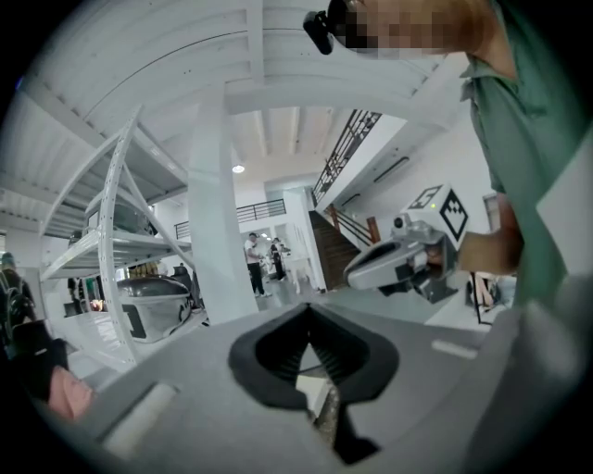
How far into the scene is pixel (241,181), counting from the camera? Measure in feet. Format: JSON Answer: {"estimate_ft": 23.2}
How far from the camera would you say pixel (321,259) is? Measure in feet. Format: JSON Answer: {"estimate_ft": 9.5}
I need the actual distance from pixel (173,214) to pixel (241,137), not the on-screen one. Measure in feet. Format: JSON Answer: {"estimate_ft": 18.5}
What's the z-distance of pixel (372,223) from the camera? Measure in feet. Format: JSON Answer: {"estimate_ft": 10.3}
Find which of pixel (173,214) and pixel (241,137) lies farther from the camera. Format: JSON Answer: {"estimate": "pixel (173,214)"}
